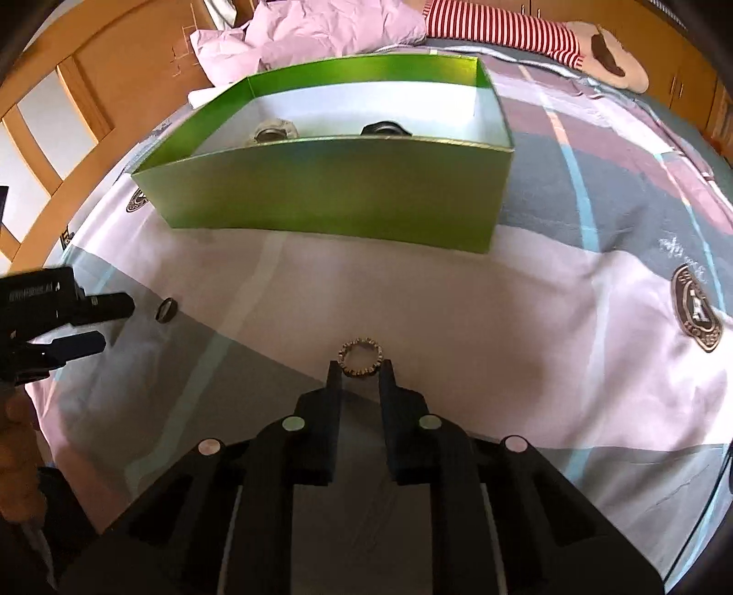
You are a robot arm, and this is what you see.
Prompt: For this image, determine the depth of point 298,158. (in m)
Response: 0.128 metres

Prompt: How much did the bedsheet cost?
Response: The photo can't show what the bedsheet cost.

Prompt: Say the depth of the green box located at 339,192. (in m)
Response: 0.144 metres

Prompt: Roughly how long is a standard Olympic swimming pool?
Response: 50 metres

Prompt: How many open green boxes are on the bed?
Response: There is one open green box on the bed.

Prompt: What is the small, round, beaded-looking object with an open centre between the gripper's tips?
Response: It is a small ring.

